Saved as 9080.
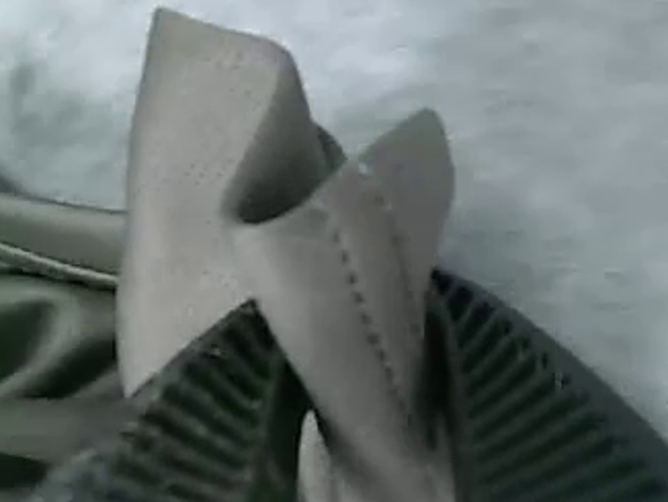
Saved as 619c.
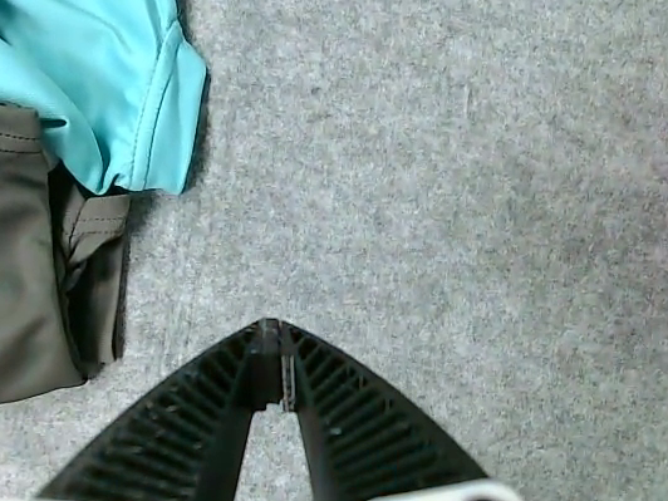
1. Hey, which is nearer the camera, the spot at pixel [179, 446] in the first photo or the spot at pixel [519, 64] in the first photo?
Closer: the spot at pixel [179, 446] in the first photo
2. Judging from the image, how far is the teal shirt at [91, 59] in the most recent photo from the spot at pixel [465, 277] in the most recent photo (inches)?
Best guess: 8.1 in.
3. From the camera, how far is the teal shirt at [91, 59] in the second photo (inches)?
Approximately 10.3 in.
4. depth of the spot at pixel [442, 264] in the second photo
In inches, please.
It's 11.1 in away.
